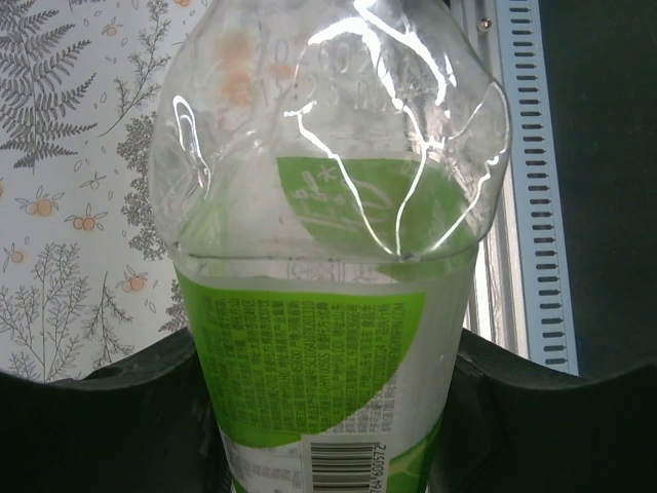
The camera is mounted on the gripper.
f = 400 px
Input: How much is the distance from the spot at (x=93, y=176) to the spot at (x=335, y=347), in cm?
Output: That's roughly 32.3 cm.
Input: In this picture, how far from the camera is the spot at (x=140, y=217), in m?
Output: Depth: 0.317 m.
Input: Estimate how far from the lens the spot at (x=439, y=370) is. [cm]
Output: That's 7.4 cm.
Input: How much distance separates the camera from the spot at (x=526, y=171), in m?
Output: Roughly 0.342 m.
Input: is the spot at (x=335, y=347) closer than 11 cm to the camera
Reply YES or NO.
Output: YES
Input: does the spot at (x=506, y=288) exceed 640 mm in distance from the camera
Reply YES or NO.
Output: NO
